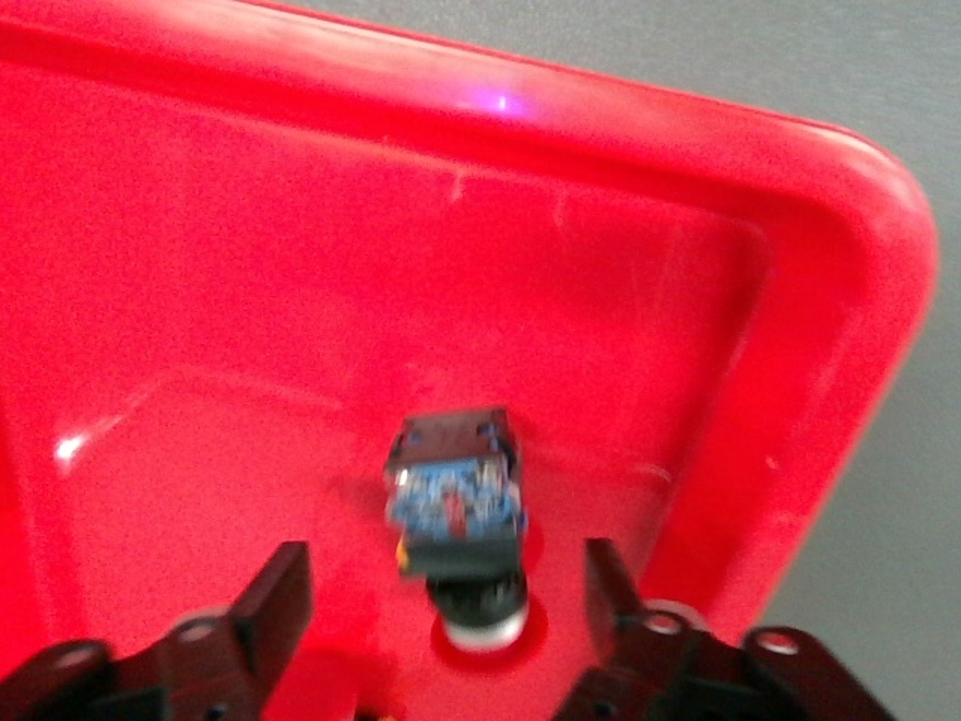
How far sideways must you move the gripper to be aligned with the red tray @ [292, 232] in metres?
left 0.041 metres
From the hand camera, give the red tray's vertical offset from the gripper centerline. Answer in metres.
up 0.099 metres
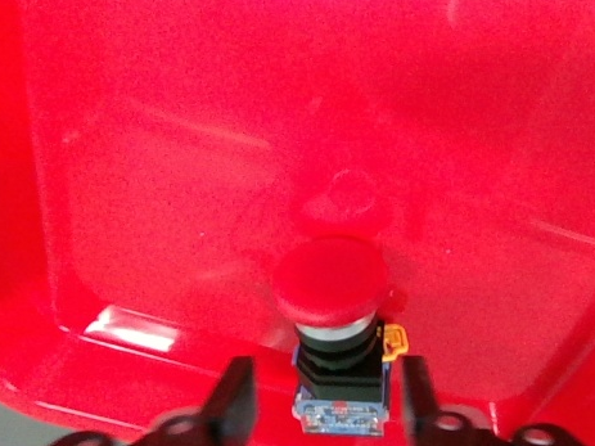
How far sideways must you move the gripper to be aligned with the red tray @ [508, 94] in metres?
right 0.053 metres
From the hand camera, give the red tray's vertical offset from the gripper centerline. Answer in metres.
up 0.099 metres
